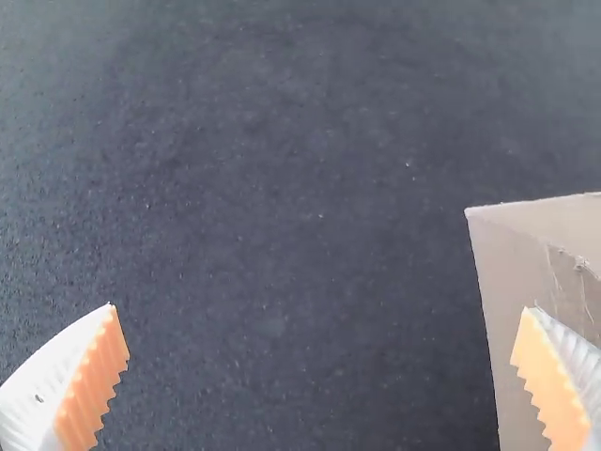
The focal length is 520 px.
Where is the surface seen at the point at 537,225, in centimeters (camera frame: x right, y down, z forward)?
(7.4, -0.3, 16.7)

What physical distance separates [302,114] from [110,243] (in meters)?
0.152

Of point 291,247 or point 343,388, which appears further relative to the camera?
point 291,247

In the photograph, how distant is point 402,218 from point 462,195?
4.9cm

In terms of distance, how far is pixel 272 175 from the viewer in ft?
1.025

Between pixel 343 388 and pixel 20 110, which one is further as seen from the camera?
pixel 20 110

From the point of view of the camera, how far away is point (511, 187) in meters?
0.342

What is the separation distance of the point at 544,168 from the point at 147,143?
0.927ft

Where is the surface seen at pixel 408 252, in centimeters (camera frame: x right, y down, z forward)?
(5.0, 1.0, 30.4)

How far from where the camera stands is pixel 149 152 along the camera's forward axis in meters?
0.305

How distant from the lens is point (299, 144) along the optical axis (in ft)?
1.071

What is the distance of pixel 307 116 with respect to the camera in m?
0.338

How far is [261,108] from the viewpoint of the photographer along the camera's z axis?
13.19 inches

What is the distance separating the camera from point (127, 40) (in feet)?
1.142

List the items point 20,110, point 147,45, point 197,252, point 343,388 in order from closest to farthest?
point 343,388 → point 197,252 → point 20,110 → point 147,45

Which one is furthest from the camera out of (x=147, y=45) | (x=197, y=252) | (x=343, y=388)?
(x=147, y=45)

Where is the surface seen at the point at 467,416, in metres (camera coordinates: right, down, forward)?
(0.080, 0.101, 0.264)

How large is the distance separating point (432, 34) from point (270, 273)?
26.0 cm

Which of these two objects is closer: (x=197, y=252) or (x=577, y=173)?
(x=197, y=252)

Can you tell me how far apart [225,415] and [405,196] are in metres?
0.171

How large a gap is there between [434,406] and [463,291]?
0.238 feet

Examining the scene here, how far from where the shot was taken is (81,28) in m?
0.349

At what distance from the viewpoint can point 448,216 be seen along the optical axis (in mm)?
321
